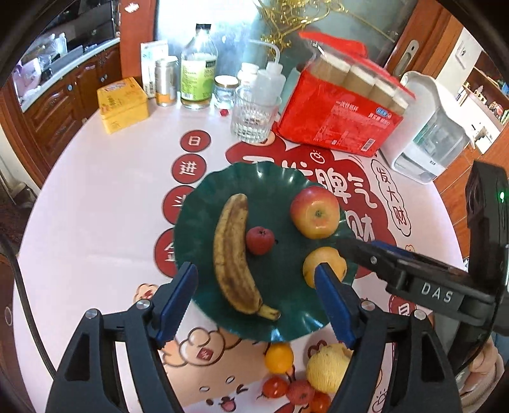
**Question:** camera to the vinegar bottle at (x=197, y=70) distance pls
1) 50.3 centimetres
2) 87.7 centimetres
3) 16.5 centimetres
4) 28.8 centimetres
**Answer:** 4

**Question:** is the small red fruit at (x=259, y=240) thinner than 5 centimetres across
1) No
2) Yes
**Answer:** 2

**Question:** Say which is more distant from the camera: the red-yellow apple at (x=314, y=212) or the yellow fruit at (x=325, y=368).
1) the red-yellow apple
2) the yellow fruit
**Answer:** 1

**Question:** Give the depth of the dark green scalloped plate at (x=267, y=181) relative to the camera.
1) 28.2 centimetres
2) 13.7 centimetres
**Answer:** 1

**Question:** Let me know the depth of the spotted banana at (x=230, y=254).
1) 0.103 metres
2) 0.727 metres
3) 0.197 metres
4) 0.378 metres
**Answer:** 3

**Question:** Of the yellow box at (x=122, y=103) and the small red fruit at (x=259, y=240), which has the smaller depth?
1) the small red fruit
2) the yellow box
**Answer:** 1

